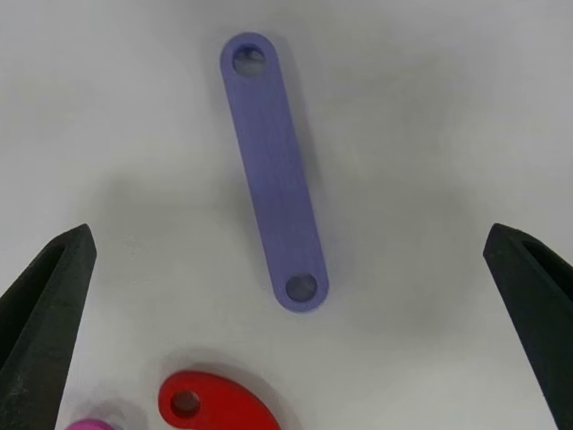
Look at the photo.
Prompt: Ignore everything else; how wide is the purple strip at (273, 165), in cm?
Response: 1.8 centimeters

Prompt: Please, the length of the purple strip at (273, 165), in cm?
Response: 8.8 centimeters

